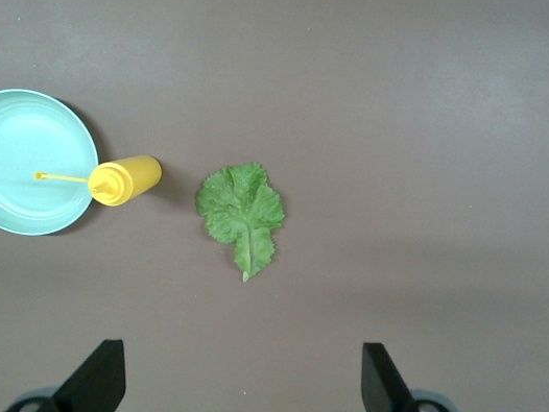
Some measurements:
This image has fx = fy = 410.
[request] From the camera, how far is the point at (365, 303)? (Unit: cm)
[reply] Approx. 61.5 cm.
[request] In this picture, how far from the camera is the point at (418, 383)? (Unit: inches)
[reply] Approx. 25.3 in.
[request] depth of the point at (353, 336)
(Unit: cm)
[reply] Approx. 62.5 cm.
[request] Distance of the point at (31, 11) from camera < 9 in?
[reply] No.
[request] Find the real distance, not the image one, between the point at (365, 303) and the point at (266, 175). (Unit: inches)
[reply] Approx. 9.7 in.
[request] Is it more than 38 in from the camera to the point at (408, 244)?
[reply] No.
